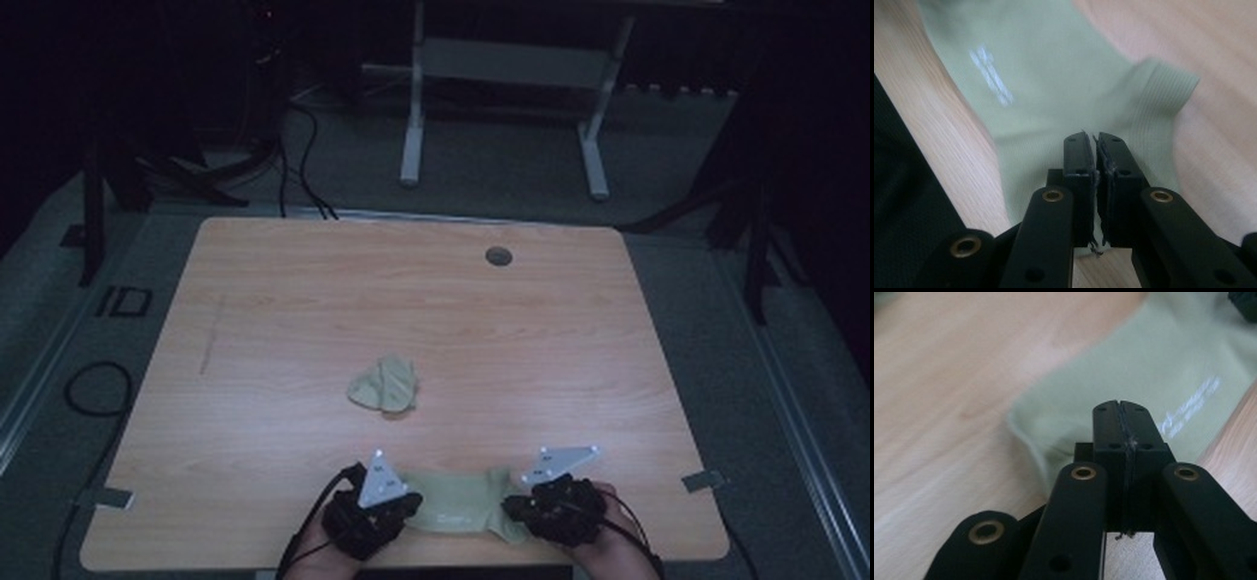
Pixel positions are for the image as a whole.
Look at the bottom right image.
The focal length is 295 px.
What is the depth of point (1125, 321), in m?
0.171
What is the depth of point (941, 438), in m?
0.124
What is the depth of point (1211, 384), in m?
0.154
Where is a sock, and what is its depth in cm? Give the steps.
Location: (1156, 382)
Endpoints: (1103, 341), (1205, 448)
Span in the image = √((1205 - 1103)² + (448 - 341)²) = 148 px
Real span ≈ 7.6 cm
Distance from the camera = focal length · real span / span in the image = 295 · 7.6 / 148 = 15.1 cm
